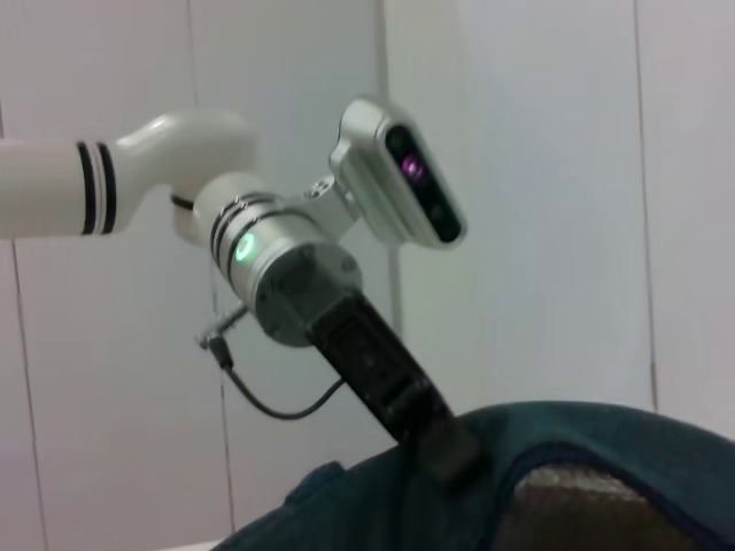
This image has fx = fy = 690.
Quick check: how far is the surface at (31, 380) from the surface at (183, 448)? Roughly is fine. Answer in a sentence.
I'd say 10 inches.
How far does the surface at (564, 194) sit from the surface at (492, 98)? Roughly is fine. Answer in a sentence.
I get 7 inches.
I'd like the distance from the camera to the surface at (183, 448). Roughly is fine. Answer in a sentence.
I'd say 45 inches.
